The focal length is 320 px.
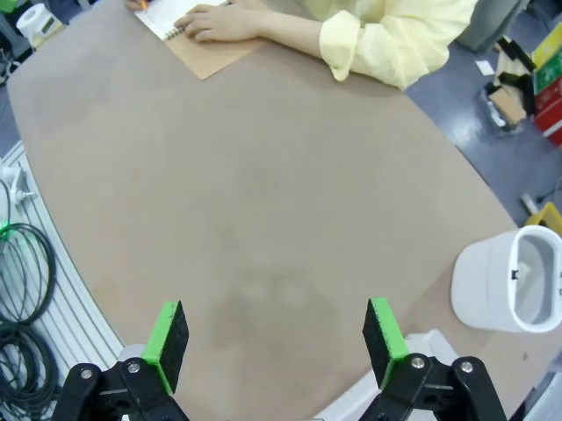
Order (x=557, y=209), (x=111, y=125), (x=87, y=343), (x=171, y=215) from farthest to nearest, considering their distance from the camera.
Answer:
(x=557, y=209) → (x=87, y=343) → (x=111, y=125) → (x=171, y=215)

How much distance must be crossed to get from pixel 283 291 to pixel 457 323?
27.0 cm

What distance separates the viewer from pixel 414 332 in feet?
1.339

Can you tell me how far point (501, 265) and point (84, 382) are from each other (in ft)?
1.307

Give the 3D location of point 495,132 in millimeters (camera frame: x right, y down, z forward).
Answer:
(1256, -510, 1538)

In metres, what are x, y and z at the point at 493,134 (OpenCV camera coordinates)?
(1.236, -0.490, 1.534)

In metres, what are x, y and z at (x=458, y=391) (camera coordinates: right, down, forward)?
(0.055, 0.054, 0.078)

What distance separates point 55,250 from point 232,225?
1.387 ft

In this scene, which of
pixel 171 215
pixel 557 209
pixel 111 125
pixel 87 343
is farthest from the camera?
pixel 557 209

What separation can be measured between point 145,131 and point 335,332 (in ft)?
1.358

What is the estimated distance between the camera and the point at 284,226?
1.430 ft

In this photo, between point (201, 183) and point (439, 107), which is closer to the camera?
point (201, 183)

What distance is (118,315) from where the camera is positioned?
1.299ft

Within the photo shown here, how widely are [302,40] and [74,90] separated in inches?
16.86

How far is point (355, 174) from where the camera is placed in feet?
1.504

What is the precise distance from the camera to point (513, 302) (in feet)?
0.954

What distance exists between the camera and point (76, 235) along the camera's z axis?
1.374 feet

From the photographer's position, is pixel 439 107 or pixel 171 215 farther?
pixel 439 107

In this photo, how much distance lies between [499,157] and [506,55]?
3.287ft

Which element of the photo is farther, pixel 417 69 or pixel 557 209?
pixel 557 209

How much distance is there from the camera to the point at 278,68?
0.498 meters

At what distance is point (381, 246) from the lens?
0.436 m

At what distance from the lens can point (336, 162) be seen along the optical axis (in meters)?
0.462
